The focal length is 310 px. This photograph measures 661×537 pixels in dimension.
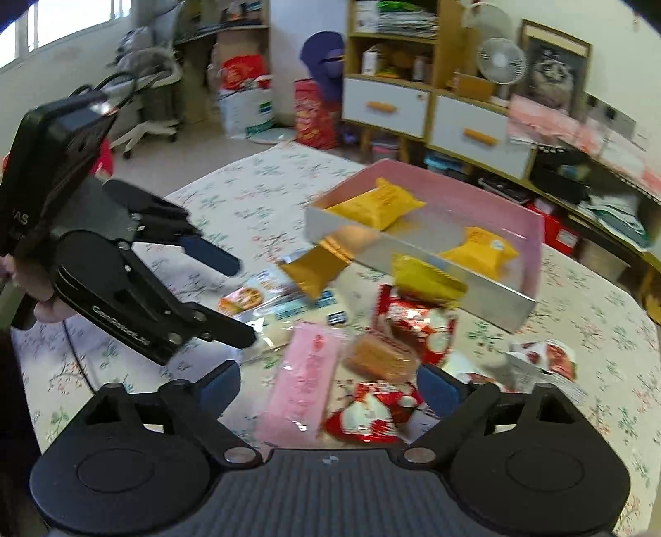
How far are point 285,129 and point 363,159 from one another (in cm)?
66.3

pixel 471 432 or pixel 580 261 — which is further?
pixel 580 261

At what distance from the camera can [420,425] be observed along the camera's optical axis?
0.563ft

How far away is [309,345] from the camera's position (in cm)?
21.2

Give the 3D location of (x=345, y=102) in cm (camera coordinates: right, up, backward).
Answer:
(5.4, 77.0, -107.5)

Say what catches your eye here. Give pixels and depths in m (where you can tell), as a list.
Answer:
- pink packet (303, 382): 0.194 m
- red-and-white wrapper (371, 417): 0.174 m
- flowered counter (256, 203): 0.413 m
- pink box (532, 244)

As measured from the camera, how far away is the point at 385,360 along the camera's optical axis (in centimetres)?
20.4

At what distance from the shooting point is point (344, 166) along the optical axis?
501 millimetres

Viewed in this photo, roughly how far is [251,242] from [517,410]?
0.325 meters

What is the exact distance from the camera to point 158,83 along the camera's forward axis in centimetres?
133.5

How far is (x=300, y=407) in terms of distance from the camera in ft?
0.597

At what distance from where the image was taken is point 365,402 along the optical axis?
0.181 m

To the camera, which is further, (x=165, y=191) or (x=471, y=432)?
(x=165, y=191)

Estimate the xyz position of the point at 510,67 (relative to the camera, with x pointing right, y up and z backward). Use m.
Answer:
(0.604, 0.758, -0.695)

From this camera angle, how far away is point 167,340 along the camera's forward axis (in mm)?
138

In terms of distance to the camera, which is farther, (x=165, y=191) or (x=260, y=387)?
(x=165, y=191)

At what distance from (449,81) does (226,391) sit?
3.849 ft

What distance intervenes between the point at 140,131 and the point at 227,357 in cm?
210.9
